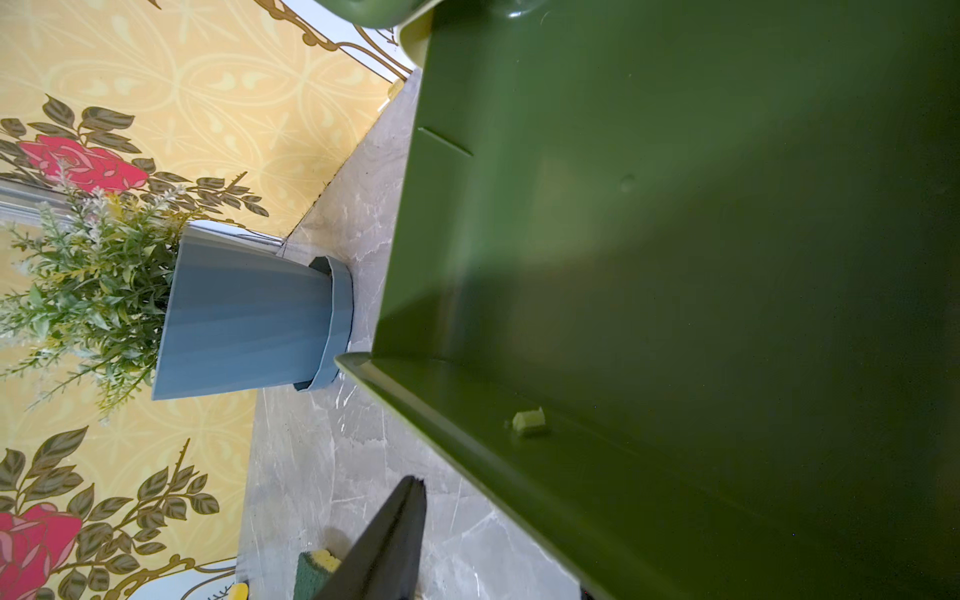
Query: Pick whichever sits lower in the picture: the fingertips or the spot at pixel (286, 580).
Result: the spot at pixel (286, 580)
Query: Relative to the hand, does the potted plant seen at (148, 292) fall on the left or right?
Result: left
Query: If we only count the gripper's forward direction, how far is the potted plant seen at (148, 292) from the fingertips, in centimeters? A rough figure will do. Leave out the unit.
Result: 17
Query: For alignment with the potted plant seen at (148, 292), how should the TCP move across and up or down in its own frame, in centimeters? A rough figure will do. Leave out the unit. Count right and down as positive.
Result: [-26, 2]
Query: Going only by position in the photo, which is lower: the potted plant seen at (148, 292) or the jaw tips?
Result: the jaw tips
